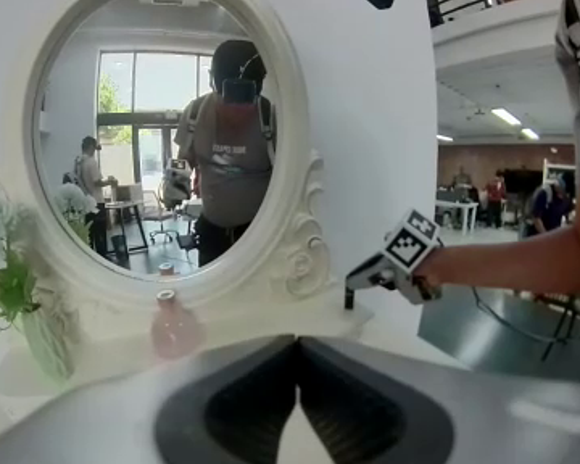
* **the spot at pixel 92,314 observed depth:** 35.1 cm
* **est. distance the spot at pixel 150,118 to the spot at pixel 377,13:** 71.7 cm
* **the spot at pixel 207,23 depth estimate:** 35.3 cm
